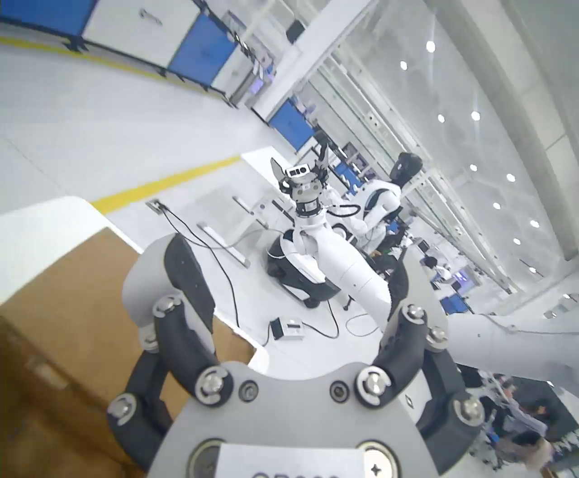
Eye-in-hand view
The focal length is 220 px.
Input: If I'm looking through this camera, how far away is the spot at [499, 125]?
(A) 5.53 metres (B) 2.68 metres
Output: (A) 5.53 metres
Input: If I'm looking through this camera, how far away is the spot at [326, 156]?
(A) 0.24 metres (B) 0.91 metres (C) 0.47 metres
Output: (C) 0.47 metres
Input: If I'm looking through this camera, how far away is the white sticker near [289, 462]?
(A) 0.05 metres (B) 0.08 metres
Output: (A) 0.05 metres
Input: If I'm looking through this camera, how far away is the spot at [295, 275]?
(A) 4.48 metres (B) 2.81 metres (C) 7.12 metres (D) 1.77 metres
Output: (D) 1.77 metres
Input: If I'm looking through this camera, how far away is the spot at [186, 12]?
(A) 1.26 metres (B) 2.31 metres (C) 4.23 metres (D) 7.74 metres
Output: (B) 2.31 metres
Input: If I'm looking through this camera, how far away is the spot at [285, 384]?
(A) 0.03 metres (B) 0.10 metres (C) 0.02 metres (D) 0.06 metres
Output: (D) 0.06 metres
